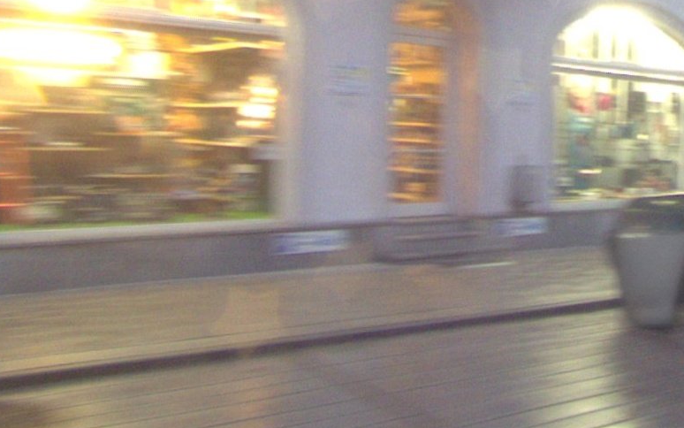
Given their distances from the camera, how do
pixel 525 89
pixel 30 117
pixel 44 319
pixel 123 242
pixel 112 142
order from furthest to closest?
pixel 525 89, pixel 112 142, pixel 30 117, pixel 123 242, pixel 44 319

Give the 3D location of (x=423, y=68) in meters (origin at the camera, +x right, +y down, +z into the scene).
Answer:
(1.07, -1.84, 11.52)

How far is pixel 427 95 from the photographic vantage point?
10.1m

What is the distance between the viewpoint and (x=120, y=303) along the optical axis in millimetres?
7237

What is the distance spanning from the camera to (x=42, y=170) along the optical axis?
8490 mm

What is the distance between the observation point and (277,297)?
7112mm

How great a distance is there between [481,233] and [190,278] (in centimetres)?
335

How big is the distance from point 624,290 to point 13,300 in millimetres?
4679

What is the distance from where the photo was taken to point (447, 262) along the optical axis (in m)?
8.98

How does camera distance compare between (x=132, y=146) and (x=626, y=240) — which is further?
(x=132, y=146)

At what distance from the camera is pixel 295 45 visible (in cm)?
864

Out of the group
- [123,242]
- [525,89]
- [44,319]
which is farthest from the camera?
[525,89]

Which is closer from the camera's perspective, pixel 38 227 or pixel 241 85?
pixel 38 227

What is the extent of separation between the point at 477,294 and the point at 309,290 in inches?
54.5

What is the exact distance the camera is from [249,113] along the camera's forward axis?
9.12m

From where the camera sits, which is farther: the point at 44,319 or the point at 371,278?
the point at 371,278

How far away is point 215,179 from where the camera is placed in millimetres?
8924

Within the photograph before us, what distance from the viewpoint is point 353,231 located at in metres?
8.96

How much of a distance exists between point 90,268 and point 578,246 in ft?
17.9

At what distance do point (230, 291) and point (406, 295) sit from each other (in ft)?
4.59

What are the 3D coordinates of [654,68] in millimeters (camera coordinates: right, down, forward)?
(4311, -1939, 11605)

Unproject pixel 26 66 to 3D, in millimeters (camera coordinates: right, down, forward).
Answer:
(-2733, -1283, 8543)

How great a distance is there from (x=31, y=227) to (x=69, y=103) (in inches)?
52.1
